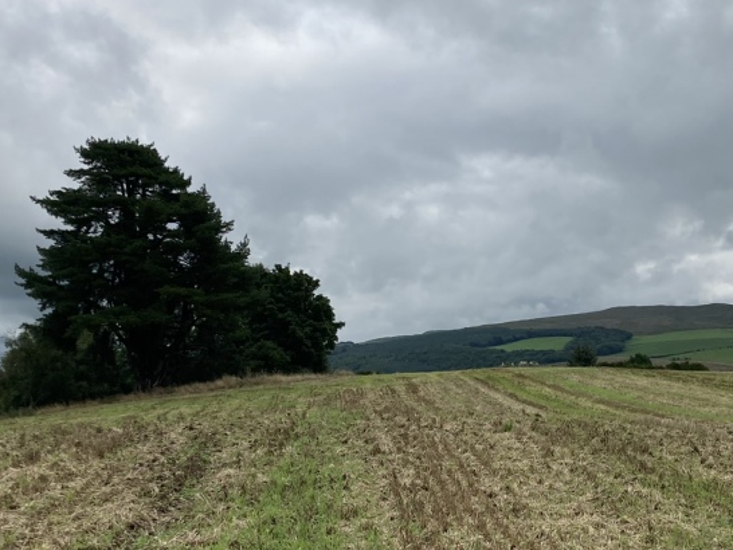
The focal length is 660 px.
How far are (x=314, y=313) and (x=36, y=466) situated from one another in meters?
59.9

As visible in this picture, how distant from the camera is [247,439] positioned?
20651mm

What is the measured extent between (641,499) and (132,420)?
21.8 meters

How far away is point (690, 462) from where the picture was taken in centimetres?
1461

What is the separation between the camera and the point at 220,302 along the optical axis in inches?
1776

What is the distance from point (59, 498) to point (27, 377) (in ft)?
130

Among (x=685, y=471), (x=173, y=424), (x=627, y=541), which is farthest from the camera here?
(x=173, y=424)

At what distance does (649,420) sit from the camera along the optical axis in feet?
74.0

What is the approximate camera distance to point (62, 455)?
1862 centimetres

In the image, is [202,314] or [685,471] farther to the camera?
[202,314]

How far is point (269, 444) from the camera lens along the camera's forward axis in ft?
63.2

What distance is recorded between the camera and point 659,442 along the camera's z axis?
17613mm

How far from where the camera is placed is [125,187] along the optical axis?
46.8 m

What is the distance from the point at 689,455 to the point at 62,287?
38941 millimetres

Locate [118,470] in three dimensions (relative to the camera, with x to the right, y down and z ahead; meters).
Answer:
(-6.06, 4.94, 16.34)

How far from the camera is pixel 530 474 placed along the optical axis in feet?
46.8

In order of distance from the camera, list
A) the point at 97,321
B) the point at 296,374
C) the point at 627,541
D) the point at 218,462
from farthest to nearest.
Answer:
1. the point at 296,374
2. the point at 97,321
3. the point at 218,462
4. the point at 627,541

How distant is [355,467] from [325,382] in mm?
31527

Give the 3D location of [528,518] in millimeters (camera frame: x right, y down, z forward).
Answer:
(2772, 4204, 10708)

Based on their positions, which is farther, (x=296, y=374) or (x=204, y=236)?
(x=296, y=374)

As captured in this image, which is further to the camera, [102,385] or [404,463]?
[102,385]

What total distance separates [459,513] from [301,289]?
65.8 meters

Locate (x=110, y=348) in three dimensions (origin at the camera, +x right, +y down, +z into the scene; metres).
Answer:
(-17.90, 5.55, 47.56)
